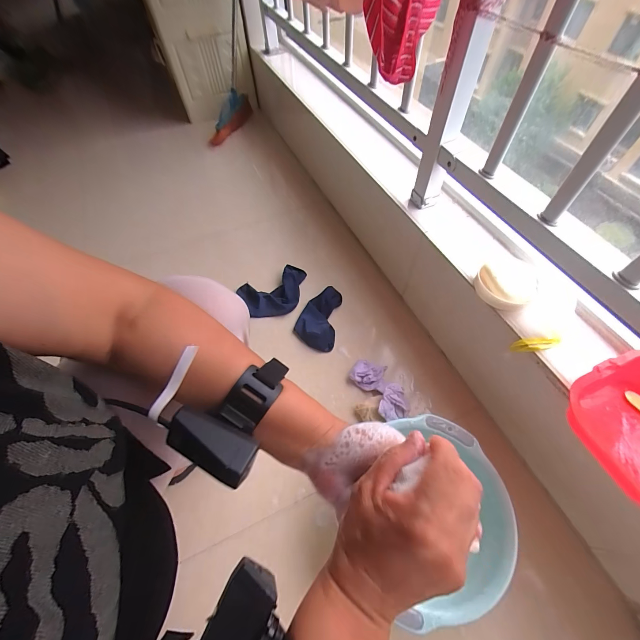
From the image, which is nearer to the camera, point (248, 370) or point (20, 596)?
point (20, 596)

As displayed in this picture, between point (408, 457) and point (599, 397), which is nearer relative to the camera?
point (408, 457)

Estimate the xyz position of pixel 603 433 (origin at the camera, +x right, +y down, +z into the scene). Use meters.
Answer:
(0.389, 0.156, 0.414)

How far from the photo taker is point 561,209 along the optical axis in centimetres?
41.5

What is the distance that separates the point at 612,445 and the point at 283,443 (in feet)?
1.485

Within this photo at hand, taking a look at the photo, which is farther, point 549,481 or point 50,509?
point 549,481

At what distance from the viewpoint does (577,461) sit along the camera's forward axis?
50.2cm

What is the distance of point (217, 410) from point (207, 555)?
0.468 metres

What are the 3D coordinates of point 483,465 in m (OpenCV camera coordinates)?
(0.277, 0.246, 0.511)

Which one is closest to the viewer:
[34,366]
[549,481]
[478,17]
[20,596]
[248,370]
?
[20,596]

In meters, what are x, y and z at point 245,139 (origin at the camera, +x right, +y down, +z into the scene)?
(-0.358, -0.863, 1.448)

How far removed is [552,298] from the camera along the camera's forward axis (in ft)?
1.699

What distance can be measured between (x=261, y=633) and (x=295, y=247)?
1042mm

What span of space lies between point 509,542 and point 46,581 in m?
0.558

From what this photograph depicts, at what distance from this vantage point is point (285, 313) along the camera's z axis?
79.4 cm

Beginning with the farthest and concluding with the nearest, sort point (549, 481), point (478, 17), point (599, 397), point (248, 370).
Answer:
point (549, 481), point (599, 397), point (478, 17), point (248, 370)

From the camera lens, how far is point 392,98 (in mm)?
796

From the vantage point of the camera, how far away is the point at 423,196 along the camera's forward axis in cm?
64.7

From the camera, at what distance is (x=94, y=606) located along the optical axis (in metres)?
0.174

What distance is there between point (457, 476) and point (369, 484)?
0.203 ft

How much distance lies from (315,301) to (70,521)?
25.95 inches

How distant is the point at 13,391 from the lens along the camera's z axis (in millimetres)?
170

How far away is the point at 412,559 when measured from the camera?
0.181 m
